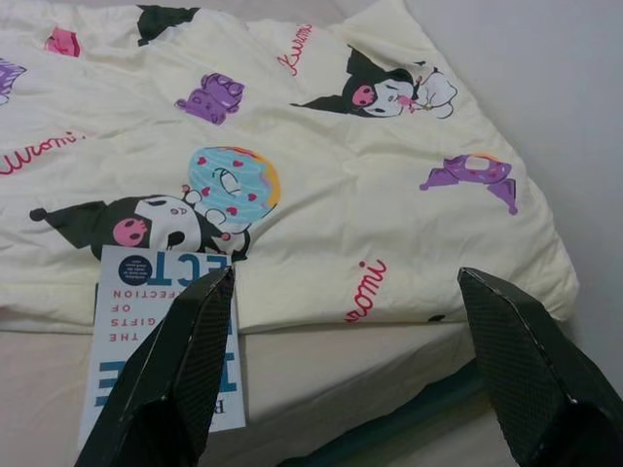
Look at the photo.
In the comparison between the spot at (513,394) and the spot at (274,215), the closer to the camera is the spot at (513,394).
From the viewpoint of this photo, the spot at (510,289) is 9.4 cm away.
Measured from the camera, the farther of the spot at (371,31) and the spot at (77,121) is the spot at (371,31).
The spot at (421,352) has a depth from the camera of 47.7 cm.
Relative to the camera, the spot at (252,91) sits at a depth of 63.3 cm.
